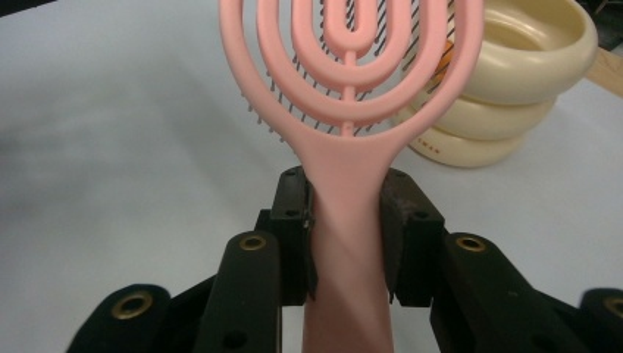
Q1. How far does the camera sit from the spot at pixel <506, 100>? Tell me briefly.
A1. The camera is 17.8 centimetres from the spot at pixel <506, 100>.

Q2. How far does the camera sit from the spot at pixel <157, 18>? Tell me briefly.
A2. The camera is 34.3 centimetres from the spot at pixel <157, 18>.

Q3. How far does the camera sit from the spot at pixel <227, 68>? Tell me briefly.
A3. The camera is 30.0 centimetres from the spot at pixel <227, 68>.

